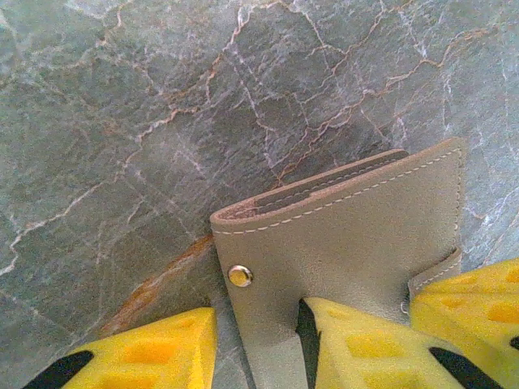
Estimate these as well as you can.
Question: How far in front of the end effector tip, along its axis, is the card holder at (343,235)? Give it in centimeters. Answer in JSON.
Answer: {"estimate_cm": 0.7}

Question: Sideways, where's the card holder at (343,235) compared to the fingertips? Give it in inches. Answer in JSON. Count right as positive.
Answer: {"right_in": 0.9}

